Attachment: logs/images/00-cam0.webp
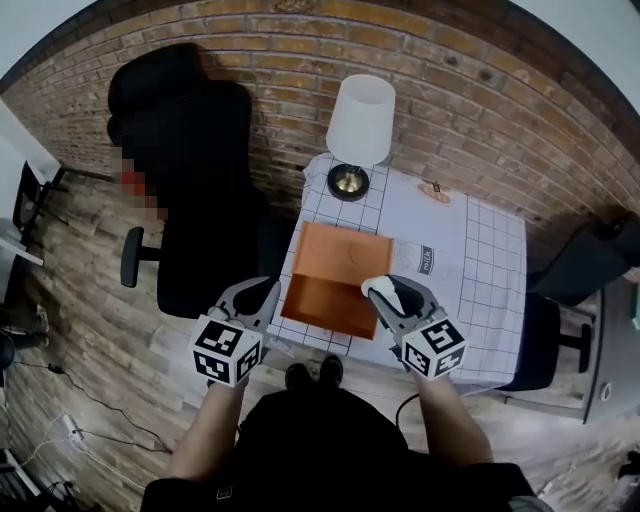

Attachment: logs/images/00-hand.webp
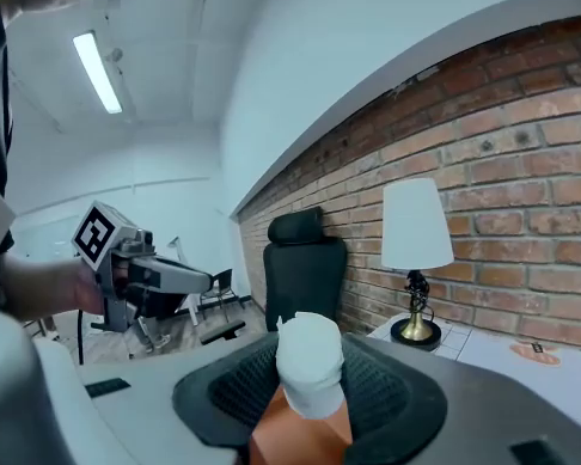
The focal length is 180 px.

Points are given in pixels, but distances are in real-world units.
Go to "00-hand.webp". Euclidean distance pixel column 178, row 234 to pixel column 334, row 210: 2717 millimeters
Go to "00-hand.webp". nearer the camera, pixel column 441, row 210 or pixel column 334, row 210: Pixel column 441, row 210
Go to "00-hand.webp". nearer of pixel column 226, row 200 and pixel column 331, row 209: Pixel column 331, row 209
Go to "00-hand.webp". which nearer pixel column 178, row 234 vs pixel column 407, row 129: Pixel column 407, row 129
